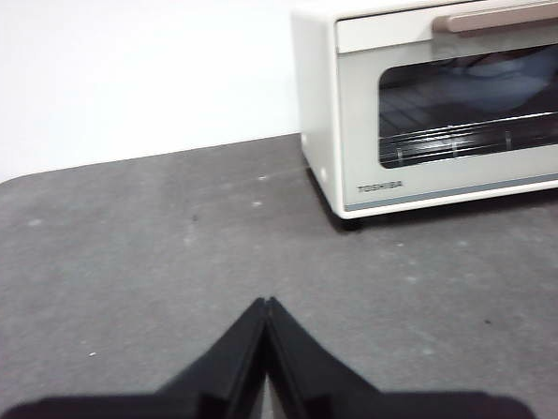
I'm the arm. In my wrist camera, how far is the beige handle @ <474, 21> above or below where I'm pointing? Up by 101 mm.
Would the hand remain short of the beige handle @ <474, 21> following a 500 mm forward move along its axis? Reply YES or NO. NO.
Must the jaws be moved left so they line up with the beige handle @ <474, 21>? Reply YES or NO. NO.
